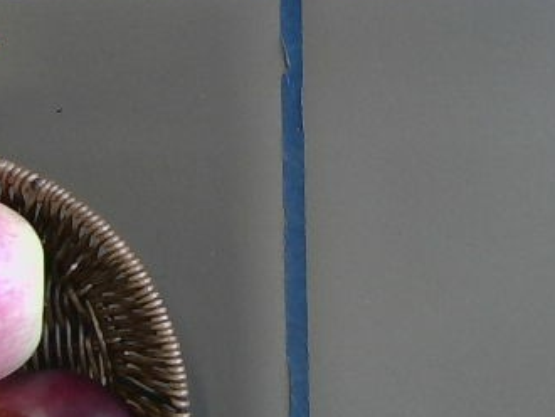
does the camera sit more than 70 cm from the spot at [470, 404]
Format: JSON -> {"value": false}
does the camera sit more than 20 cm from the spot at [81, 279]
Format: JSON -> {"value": true}
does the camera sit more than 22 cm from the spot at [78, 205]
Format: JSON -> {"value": true}
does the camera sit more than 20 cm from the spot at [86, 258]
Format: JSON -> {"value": true}
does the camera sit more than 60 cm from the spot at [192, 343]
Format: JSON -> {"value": false}
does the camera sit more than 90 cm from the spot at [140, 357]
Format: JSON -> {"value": false}
